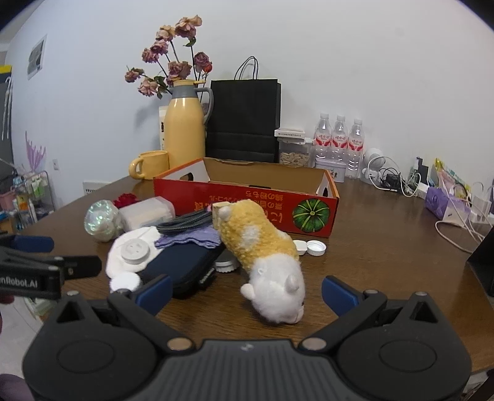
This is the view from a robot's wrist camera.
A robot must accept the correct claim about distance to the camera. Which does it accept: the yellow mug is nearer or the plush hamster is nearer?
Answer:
the plush hamster is nearer
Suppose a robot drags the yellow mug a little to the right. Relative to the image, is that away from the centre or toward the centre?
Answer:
toward the centre
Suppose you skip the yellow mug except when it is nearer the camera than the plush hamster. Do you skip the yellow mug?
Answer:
yes
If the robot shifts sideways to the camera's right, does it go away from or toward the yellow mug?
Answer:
away from
